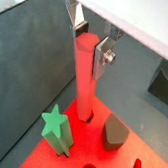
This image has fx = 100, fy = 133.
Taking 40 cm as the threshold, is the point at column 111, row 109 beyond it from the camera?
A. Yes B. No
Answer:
B. No
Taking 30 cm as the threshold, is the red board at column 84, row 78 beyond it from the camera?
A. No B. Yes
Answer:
A. No
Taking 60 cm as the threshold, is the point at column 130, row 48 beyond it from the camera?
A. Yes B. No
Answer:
B. No
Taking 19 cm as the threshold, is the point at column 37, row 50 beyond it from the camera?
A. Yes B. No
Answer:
A. Yes
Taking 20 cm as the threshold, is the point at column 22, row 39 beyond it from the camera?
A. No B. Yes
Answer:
B. Yes
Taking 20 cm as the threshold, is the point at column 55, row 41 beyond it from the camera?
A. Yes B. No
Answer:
A. Yes
